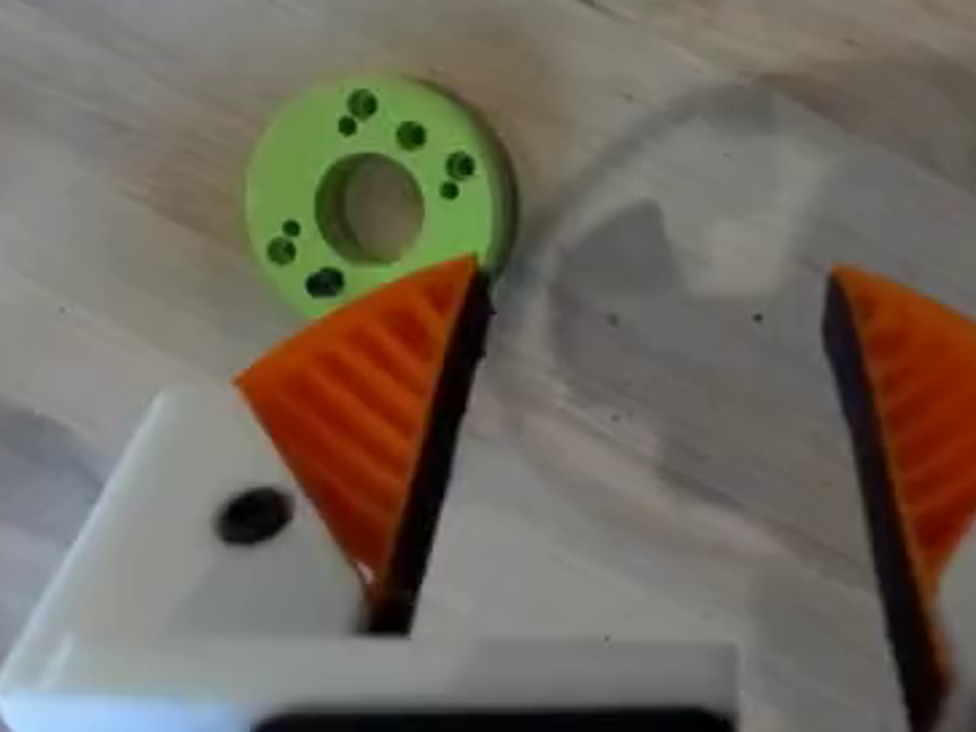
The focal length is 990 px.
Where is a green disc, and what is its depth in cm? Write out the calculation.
Pixel: (375, 117)
Opposite edges: (246, 217), (505, 155)
Span in pixels = sqrt((505 - 246)**2 + (217 - 155)**2) = 266 px
Physical span ~ 9.0 cm
Distance = focal length * physical span / span in pixels = 990 * 9.0 / 266 = 33.5 cm
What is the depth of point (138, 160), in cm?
35.5
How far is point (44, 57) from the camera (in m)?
0.35
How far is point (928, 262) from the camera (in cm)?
32.9
